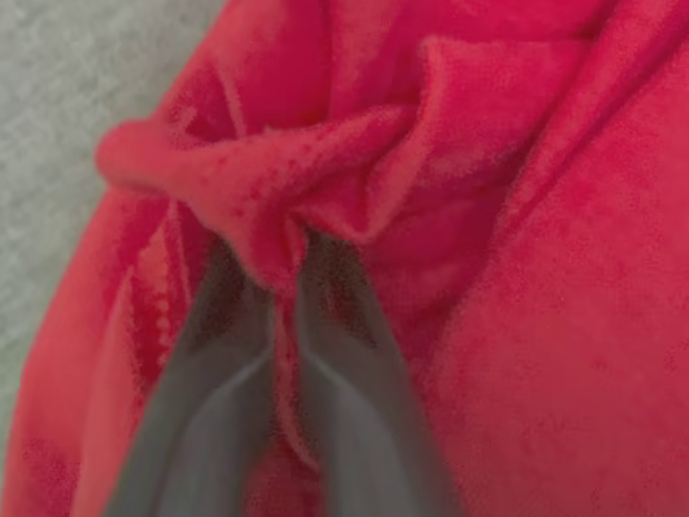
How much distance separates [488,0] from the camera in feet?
0.335

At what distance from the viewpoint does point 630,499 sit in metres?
0.106

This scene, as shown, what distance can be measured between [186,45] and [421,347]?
5.3 centimetres

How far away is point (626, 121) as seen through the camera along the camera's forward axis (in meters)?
0.102

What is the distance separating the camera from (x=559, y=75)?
10.2cm

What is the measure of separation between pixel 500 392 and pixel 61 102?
0.233 ft

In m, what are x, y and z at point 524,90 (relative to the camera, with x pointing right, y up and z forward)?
(0.024, 0.022, 0.101)

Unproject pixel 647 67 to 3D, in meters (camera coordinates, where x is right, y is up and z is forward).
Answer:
(0.041, 0.026, 0.103)

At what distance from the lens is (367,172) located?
0.323 feet

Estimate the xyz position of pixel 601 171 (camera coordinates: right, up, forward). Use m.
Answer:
(0.034, 0.012, 0.102)

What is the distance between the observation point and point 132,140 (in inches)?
3.89

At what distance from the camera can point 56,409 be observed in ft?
0.336

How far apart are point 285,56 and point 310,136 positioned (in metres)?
0.013

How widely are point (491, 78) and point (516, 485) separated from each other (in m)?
0.054

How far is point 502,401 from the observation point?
10.4 cm

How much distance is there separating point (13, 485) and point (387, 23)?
79 millimetres

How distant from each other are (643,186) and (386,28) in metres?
0.040

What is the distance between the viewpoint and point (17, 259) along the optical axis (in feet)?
0.337
